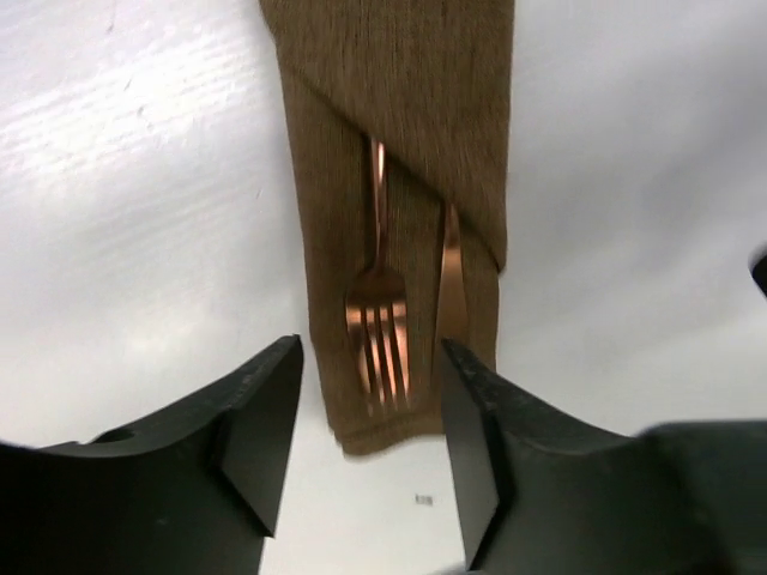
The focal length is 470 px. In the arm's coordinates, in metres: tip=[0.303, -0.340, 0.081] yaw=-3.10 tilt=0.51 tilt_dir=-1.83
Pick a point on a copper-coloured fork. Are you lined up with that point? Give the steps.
Copper-coloured fork: pixel (378, 330)
Going straight down, the gripper lands at: (353, 289)
Offset right in the image ~ 0.009 m
Offset up in the image ~ -0.019 m
Image right, in the arm's axes = (cos(yaw), sin(yaw)) = (cos(-3.10), sin(-3.10)) = (-0.999, -0.042)
Image up, in the arm's axes = (-sin(yaw), cos(yaw)) = (0.042, -0.999)
Move = offset right * image right + offset up * image up = 0.009 * (-0.999, -0.042) + (-0.019) * (0.042, -0.999) = (-0.010, 0.019) m
Target = tip + move = (0.303, -0.340) + (-0.010, 0.019) = (0.293, -0.321) m
Length of the move = sqrt((-0.010)**2 + 0.019**2) = 0.021 m
Lined up (within 0.02 m)? 0.021 >= 0.02, so no
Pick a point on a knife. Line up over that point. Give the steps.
Knife: pixel (452, 282)
Going straight down, the gripper lands at: (353, 289)
Offset right in the image ~ 0.042 m
Offset up in the image ~ -0.001 m
Image right, in the arm's axes = (cos(yaw), sin(yaw)) = (cos(-3.10), sin(-3.10)) = (-0.999, -0.042)
Image up, in the arm's axes = (-sin(yaw), cos(yaw)) = (0.042, -0.999)
Move = offset right * image right + offset up * image up = 0.042 * (-0.999, -0.042) + (-0.001) * (0.042, -0.999) = (-0.042, -0.001) m
Target = tip + move = (0.303, -0.340) + (-0.042, -0.001) = (0.261, -0.341) m
Length of the move = sqrt((-0.042)**2 + (-0.001)**2) = 0.042 m
Lined up to begin with (within 0.02 m)? 0.042 >= 0.02, so no
